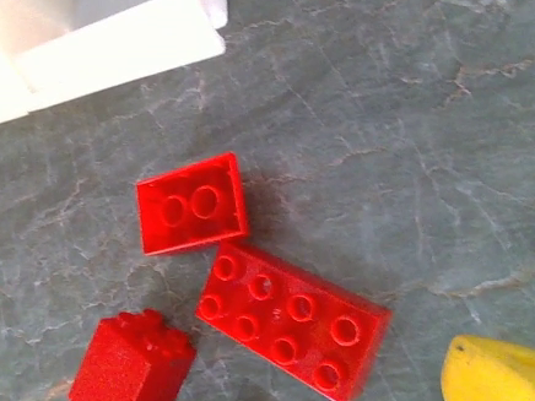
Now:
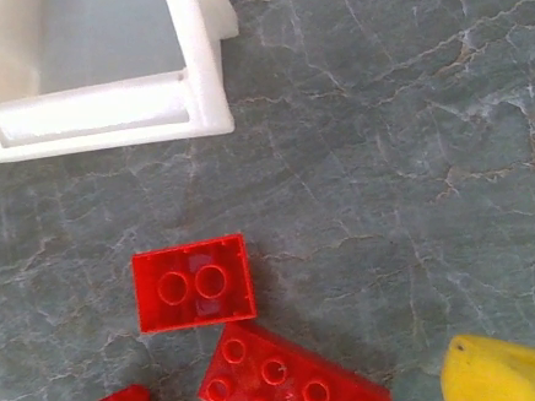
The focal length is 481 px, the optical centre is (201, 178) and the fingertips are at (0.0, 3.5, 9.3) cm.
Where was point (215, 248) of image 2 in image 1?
[208, 169]
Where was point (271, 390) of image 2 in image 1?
[260, 306]
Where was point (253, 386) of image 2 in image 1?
[243, 302]
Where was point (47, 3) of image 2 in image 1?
out of view
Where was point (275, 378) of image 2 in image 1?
[262, 293]
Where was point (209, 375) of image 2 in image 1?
[203, 293]
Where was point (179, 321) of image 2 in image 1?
[178, 243]
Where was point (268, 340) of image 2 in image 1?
[255, 256]
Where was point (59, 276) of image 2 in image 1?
[91, 214]
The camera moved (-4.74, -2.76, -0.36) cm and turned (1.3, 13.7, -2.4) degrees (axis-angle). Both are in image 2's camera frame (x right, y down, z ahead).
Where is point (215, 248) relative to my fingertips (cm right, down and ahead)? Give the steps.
In image 1: (208, 169)
Lens distortion: small
Without the rotation = (208, 169) rotated by (-1.3, -13.7, 2.4) degrees = (91, 178)
Parallax in x = 91 - 215 = -124 px
Pixels from centre = 91 - 201 = -110 px
Depth = (focal length * move right - pixels from centre * move ahead) / parallax = (481 * (-4.74) - (-110) * (-0.36)) / (-124) = (-2279.94 - 39.6) / (-124) = -2319.54 / (-124) = 18.7 cm
Right of the camera = (x - centre x) * depth / focal length = (215 - 201) * 18.7 / 481 = 0.5 cm
Down from the camera = (y - centre y) * depth / focal length = (248 - 178) * 18.7 / 481 = 2.7 cm
Offset = (right, down, depth) - fingertips = (0.5, 2.7, 18.7) - (0.0, 3.5, 9.3) = (0.5, -0.8, 9.4) cm
Is that point where the fingertips would close? no
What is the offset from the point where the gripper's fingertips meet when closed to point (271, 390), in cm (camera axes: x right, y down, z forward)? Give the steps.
In image 1: (260, 306)
Lens distortion: small
Without the rotation = (260, 306) rotated by (-1.3, -13.7, 2.4) degrees = (139, 318)
Parallax in x = 139 - 271 = -132 px
Pixels from centre = 139 - 201 = -62 px
Depth = (focal length * move right - pixels from centre * move ahead) / parallax = (481 * (-4.74) - (-62) * (-0.36)) / (-132) = (-2279.94 - 22.32) / (-132) = -2302.26 / (-132) = 17.4 cm
Right of the camera = (x - centre x) * depth / focal length = (271 - 201) * 17.4 / 481 = 2.5 cm
Down from the camera = (y - centre y) * depth / focal length = (390 - 178) * 17.4 / 481 = 7.7 cm
Offset = (right, down, depth) - fingertips = (2.5, 7.7, 17.4) - (0.0, 3.5, 9.3) = (2.5, 4.2, 8.1) cm
Is that point where the fingertips would close? no
